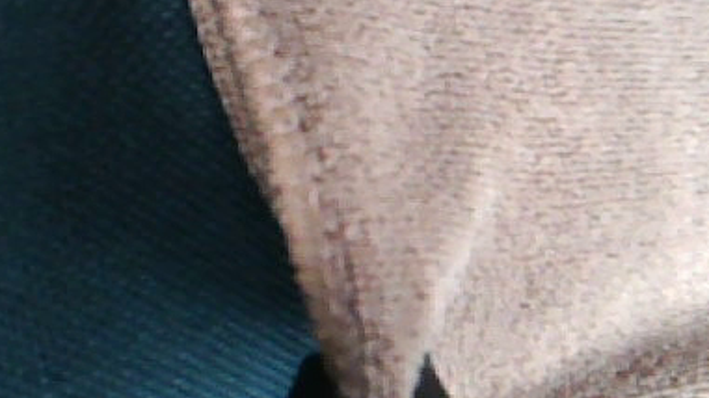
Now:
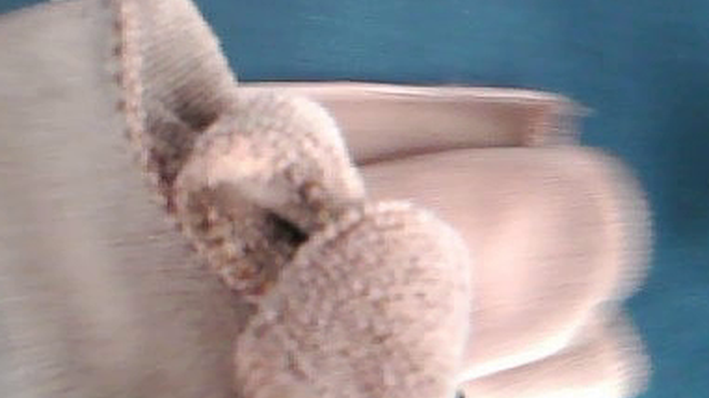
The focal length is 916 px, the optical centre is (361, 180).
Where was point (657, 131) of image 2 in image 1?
out of view
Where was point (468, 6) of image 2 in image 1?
out of view
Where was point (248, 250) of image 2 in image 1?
moved
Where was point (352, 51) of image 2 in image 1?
out of view
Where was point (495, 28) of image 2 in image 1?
out of view
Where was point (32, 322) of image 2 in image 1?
out of view
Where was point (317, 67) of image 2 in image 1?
out of view
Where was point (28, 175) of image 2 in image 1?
out of view
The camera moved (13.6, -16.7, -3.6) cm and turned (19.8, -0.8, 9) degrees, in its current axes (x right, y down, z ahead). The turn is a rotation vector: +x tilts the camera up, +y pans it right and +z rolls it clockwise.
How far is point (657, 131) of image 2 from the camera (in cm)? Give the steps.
Same point in image 1: out of view, so can't triangulate
Estimated depth ≈ 31.9 cm
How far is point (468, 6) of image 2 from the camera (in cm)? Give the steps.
Same point in image 1: out of view, so can't triangulate
Estimated depth ≈ 28.7 cm
